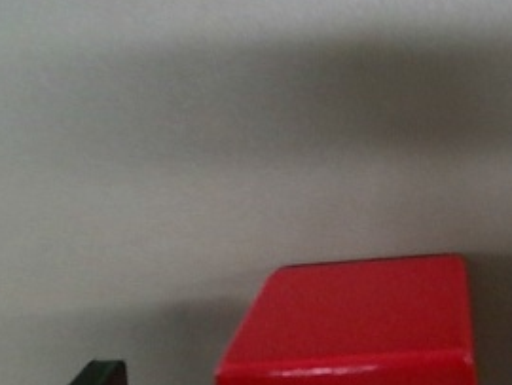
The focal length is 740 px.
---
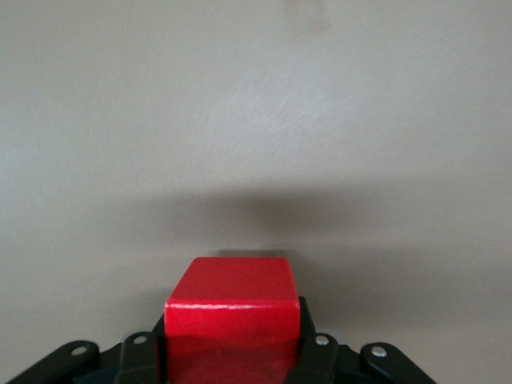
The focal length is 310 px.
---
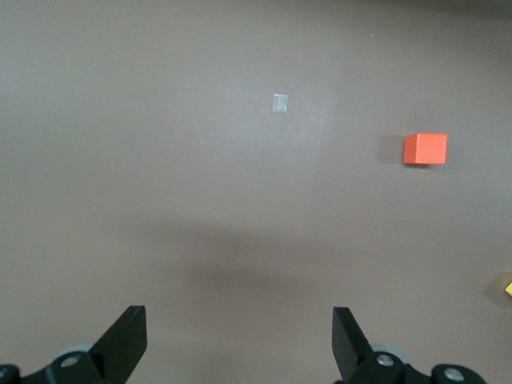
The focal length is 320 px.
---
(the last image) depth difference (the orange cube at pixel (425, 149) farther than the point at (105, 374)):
40.4 centimetres.
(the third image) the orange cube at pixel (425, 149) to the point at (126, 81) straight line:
51.9 centimetres.
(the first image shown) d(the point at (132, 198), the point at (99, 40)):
4.0 centimetres.
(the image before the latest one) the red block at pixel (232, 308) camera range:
11.2 centimetres.
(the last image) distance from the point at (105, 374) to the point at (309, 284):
50.4 centimetres.
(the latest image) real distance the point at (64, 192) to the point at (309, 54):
49.8 centimetres.
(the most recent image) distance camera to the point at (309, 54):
54.4 centimetres.
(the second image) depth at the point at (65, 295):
19.6 centimetres.
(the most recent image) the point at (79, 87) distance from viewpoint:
55.3 centimetres.
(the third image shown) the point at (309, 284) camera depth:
58.1 centimetres.
